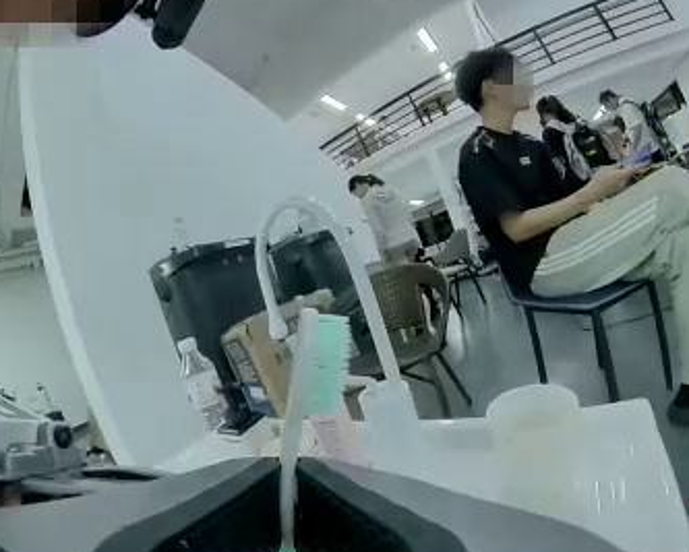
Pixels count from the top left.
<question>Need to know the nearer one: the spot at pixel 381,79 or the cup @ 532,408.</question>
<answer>Of the spot at pixel 381,79 and the cup @ 532,408, the one in front from the camera's view is the cup @ 532,408.</answer>
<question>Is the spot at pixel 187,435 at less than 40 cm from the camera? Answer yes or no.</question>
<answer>no</answer>
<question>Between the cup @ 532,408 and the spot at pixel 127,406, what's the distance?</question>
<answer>Taking depth into account, the cup @ 532,408 and the spot at pixel 127,406 are 81.8 cm apart.</answer>
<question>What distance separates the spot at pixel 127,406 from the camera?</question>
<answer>The range from the camera to the spot at pixel 127,406 is 61.5 cm.</answer>
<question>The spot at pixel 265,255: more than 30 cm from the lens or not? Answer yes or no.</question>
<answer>yes</answer>
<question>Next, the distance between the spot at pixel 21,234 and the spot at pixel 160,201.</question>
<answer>The spot at pixel 21,234 and the spot at pixel 160,201 sit about 256.3 cm from each other.</answer>
